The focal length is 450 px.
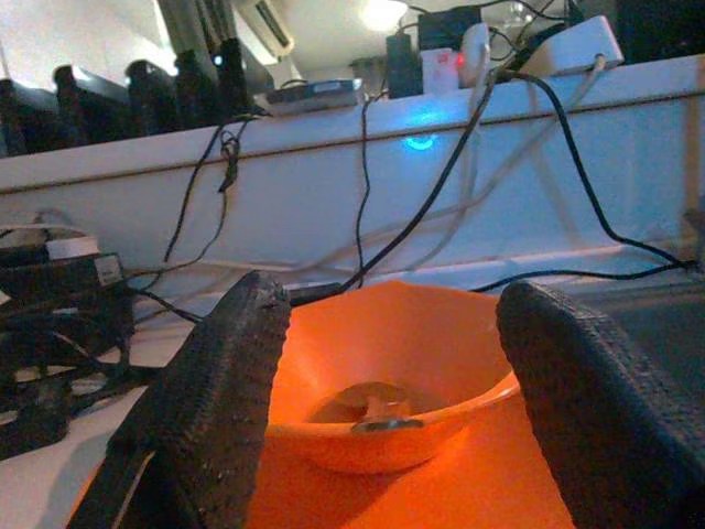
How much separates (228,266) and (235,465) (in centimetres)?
50.4

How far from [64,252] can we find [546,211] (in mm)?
554

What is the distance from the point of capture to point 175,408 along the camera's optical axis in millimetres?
61

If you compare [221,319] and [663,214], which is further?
[663,214]

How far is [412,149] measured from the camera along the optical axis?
514 millimetres

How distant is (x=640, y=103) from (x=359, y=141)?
0.317m

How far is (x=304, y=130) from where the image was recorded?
506mm

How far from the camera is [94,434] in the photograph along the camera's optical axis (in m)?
0.324

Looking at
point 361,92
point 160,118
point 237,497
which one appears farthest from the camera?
point 160,118

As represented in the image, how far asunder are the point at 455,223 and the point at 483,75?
167 mm

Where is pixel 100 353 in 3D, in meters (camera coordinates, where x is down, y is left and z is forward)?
(0.091, 0.276, 0.464)

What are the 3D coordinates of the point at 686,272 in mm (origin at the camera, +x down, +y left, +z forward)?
(6, -365, 497)

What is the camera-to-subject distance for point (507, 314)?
10.2 centimetres

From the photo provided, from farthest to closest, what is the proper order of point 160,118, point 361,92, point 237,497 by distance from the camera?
1. point 160,118
2. point 361,92
3. point 237,497

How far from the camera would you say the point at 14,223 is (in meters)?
0.557

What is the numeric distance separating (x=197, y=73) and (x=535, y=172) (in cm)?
44.5

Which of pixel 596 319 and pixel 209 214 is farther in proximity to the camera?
pixel 209 214

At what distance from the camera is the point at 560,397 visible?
76 mm

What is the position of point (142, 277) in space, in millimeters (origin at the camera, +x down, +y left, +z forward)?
(13, 279, 560)

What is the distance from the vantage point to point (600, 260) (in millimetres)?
524

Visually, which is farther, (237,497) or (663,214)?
(663,214)

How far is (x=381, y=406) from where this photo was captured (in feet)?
0.919

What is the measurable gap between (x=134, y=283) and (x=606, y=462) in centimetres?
59.3
